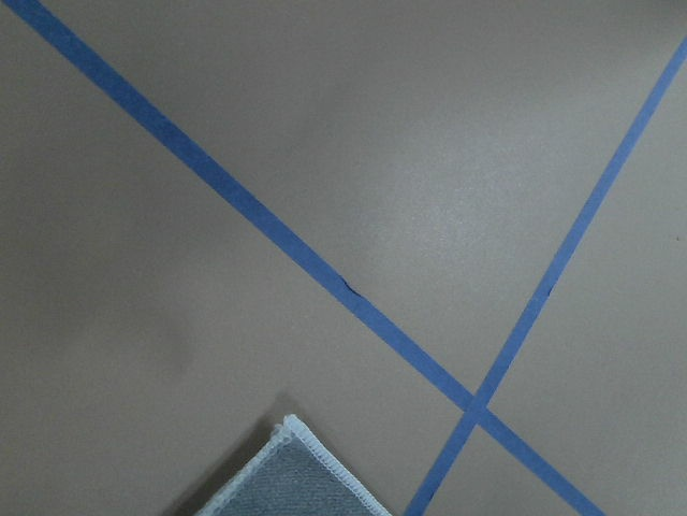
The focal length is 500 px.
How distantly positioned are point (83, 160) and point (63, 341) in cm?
7.3

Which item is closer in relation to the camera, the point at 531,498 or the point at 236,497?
the point at 236,497

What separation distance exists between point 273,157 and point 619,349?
24.3 centimetres

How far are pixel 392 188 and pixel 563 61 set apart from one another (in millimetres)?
149

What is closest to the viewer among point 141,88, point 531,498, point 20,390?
point 20,390

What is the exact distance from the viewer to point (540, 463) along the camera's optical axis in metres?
0.282

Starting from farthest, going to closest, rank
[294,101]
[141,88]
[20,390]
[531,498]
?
[531,498] > [294,101] > [141,88] > [20,390]

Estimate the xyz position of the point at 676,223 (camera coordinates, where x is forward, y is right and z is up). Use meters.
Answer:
(0.339, 0.227, 0.025)

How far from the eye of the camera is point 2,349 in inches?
7.42

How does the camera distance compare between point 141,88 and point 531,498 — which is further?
point 531,498

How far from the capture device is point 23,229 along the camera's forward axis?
0.194 m

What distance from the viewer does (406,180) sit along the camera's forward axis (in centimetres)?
26.1

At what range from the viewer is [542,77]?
301 millimetres

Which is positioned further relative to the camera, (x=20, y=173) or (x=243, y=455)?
(x=243, y=455)

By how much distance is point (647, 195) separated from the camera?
330 mm

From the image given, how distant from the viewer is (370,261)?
250mm

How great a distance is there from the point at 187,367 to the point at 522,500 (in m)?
0.197

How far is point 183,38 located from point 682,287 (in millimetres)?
343

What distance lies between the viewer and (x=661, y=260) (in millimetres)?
331

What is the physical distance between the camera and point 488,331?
274 millimetres

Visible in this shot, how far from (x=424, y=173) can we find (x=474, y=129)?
4.3 cm

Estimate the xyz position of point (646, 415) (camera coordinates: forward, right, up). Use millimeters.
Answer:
(316, 193, -99)

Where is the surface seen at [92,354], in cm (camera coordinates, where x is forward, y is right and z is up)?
(20.0, -10.1, -3.8)
